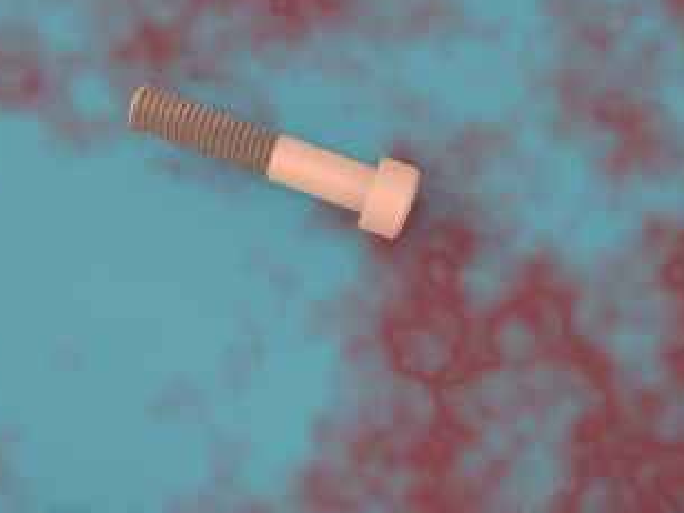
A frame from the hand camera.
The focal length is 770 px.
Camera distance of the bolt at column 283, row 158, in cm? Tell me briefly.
The bolt at column 283, row 158 sits 12.3cm from the camera.
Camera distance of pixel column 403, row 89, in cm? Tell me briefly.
The camera is separated from pixel column 403, row 89 by 13.4cm.
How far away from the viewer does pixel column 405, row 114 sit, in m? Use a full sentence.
Looking through the camera, pixel column 405, row 114 is about 0.134m away.
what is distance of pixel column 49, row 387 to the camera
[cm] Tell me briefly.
Measured from the camera, pixel column 49, row 387 is 13.0cm away.
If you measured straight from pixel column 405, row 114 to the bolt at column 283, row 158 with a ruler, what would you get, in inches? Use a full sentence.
The segment joining pixel column 405, row 114 and the bolt at column 283, row 158 has a length of 1.0in.
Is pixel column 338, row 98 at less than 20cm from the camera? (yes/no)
Yes.
